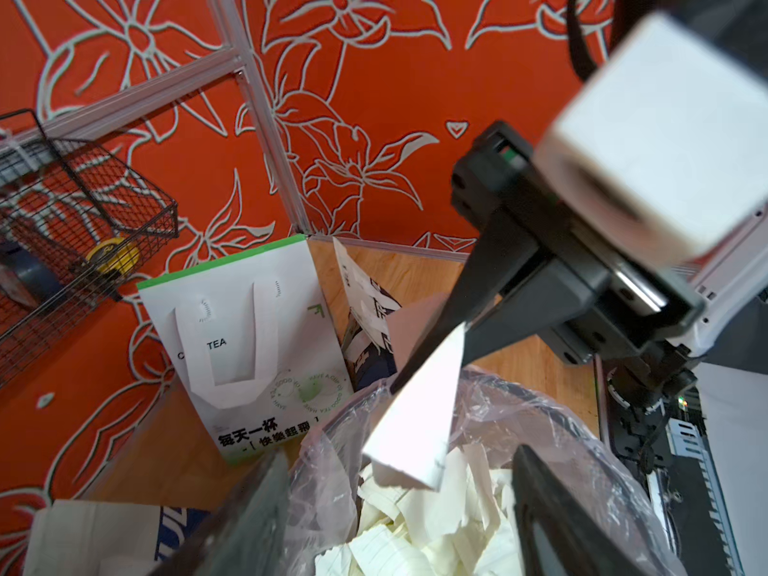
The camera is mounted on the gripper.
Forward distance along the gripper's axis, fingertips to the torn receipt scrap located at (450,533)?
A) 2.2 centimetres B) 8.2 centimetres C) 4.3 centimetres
B)
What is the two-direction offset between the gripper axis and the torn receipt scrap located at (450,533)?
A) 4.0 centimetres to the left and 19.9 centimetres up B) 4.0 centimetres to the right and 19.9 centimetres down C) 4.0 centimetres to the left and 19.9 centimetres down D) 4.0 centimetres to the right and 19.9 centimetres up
B)
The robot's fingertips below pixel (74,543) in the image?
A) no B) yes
A)
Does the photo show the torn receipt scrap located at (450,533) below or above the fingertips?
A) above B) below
B)
